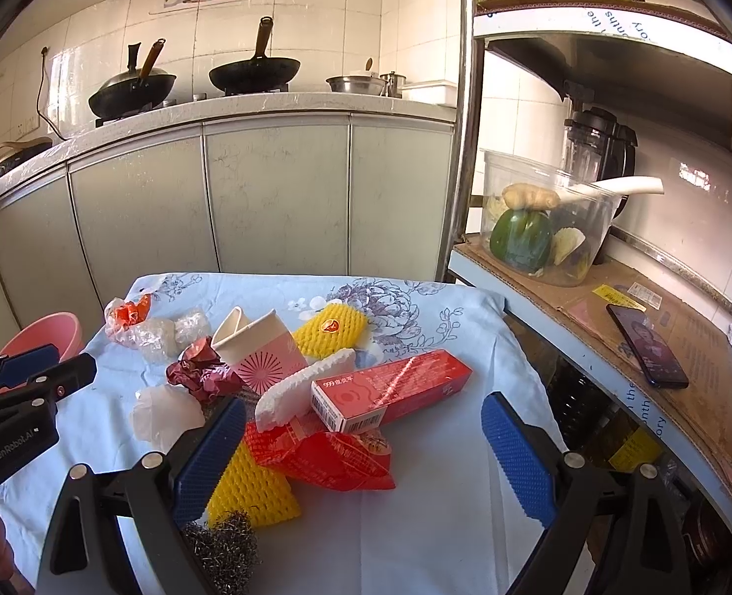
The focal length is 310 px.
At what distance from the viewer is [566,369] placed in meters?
0.519

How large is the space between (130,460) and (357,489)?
0.613 feet

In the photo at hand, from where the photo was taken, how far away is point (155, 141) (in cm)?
53.9

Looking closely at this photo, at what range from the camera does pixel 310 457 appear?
0.135 m

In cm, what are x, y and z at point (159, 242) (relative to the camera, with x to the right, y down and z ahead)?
(-54.6, -15.2, 66.1)

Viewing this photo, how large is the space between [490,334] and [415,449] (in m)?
0.165

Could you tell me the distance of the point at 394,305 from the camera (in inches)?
14.64

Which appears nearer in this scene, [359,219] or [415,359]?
[415,359]

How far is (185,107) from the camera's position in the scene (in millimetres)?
525

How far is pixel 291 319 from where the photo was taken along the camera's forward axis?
13.47 inches

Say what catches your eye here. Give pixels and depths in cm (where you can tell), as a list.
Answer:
- phone (647,346)
- red wrapper (332,456): 14.0 cm
- red box (392,389): 20.8 cm
- metal shelf (577,321): 29.7 cm
- pink paper cup (257,352): 19.3 cm
- steel scourer (226,543): 11.5 cm

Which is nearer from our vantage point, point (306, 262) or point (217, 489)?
point (217, 489)

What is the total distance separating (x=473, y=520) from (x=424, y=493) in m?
0.041

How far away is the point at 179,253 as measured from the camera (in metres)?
0.705

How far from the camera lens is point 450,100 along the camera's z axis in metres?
0.779

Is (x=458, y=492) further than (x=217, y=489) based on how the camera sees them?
Yes

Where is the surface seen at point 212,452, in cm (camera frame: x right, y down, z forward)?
(-4.7, 4.6, 7.5)

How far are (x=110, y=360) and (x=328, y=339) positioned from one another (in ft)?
0.862
